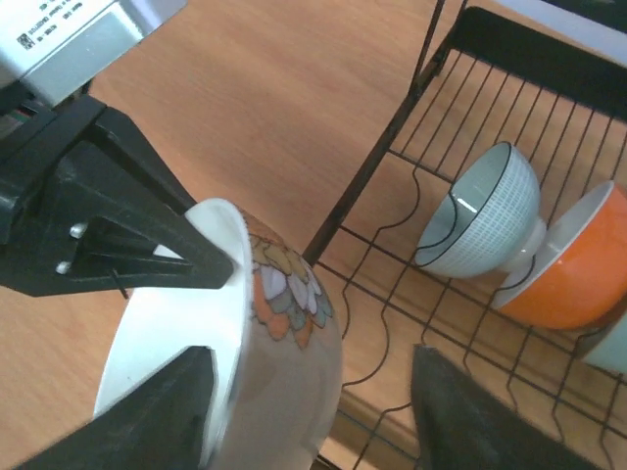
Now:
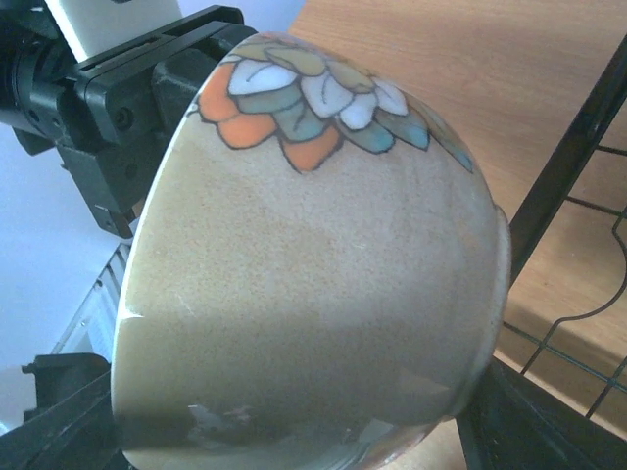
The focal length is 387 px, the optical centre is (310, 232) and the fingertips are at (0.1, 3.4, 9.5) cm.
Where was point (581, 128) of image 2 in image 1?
[334, 217]
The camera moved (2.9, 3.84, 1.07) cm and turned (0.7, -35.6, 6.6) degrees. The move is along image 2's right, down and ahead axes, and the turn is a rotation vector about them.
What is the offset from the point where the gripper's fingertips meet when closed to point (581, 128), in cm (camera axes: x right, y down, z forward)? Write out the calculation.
Match in image 1: (334, 217)
Lens distortion: small
With the camera's turn undone = (334, 217) rotated by (-0.7, 35.6, -6.6) degrees = (622, 198)
Shift in y = 198 - 128 = 70 px
Pixels from centre = 198 - 232 = -34 px
Depth = (focal length * move down - pixels from centre * move ahead) / shift = (387 * 3.84 - (-34) * 1.07) / 70 = (1486.08 - (-36.38)) / 70 = 1522.46 / 70 = 21.7 cm
Right of the camera ≈ 15.5 cm
Down from the camera ≈ -5.9 cm
Offset = (right, down, depth) - fingertips = (15.5, -5.9, 21.7) - (0.1, 3.4, 9.5) = (15.4, -9.3, 12.2) cm
Between the fingers? no
